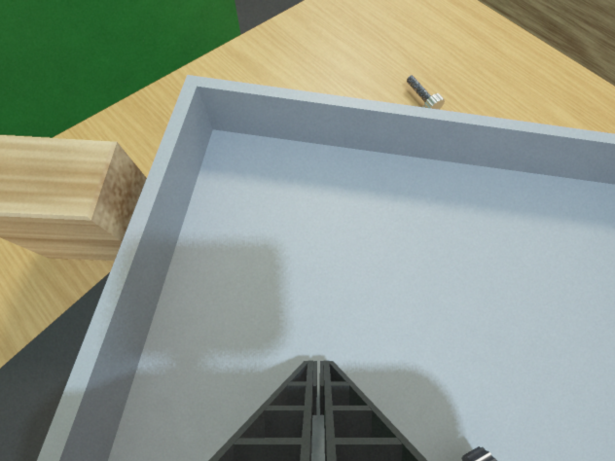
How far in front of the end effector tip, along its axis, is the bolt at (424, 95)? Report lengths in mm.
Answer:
Ignoring sideways offset, the bolt at (424, 95) is ahead of the fingertips along the approach axis by 79 millimetres.
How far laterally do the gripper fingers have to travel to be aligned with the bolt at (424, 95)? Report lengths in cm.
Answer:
Measured left/right from the fingertips, the bolt at (424, 95) sits 6.2 centimetres to the right.
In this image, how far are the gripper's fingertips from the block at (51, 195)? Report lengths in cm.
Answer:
The distance from the fingertips to the block at (51, 195) is 11.1 centimetres.
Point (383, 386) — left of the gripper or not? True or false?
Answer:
false
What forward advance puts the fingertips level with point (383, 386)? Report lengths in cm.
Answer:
Moving straight along its axis, the tool tip reaches the level of point (383, 386) after 0.6 centimetres.
